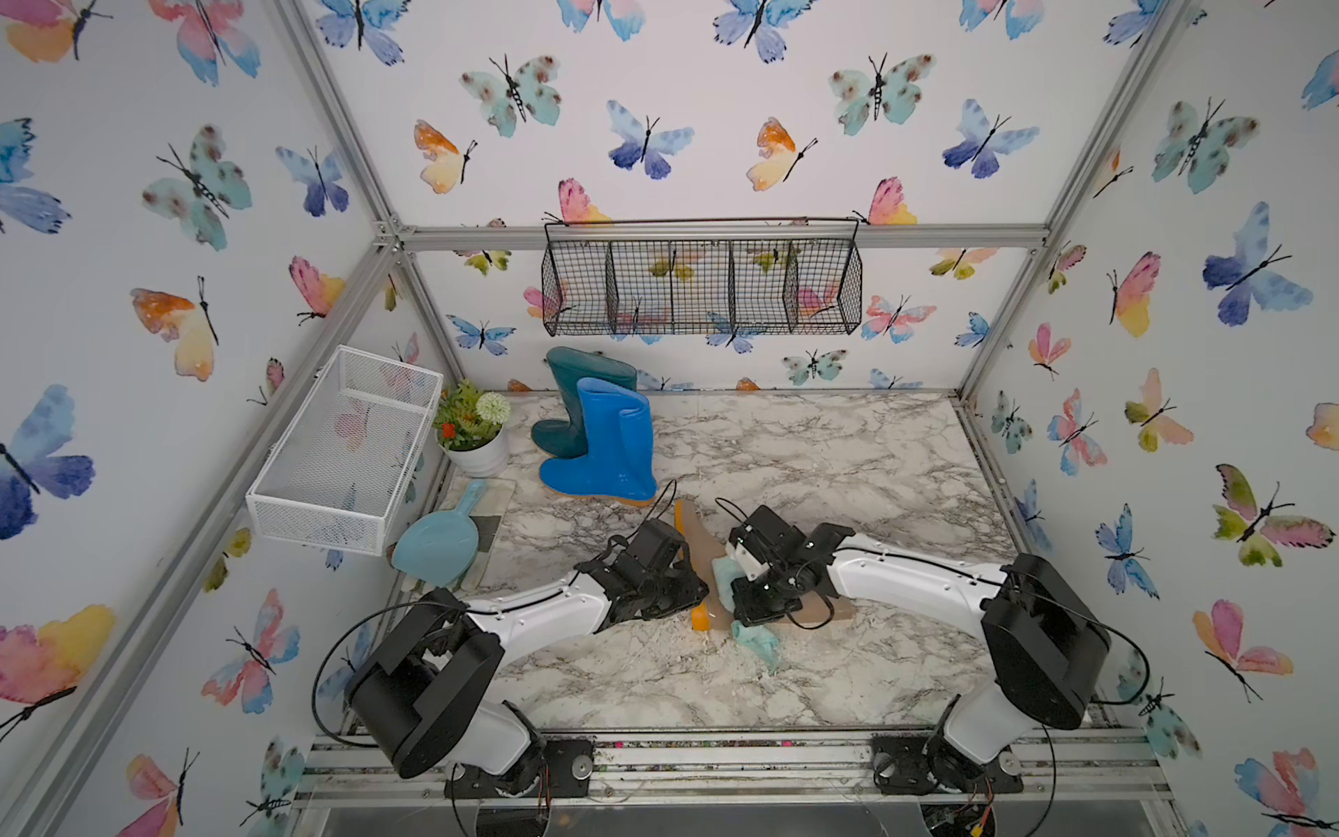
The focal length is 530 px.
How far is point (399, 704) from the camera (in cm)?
44.0
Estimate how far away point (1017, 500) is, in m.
1.088
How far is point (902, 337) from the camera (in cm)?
115.8
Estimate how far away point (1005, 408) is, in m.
1.129
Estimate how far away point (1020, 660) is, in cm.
44.5
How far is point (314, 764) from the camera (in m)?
0.765
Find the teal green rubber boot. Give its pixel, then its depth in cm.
(558, 438), 108.9 cm
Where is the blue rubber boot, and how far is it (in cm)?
(618, 423), 85.0 cm
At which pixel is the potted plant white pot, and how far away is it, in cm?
(473, 437), 102.8 cm
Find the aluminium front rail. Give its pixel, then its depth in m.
(1095, 767), 0.765 m
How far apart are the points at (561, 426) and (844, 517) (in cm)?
58.8
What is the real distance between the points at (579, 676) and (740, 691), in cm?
25.8
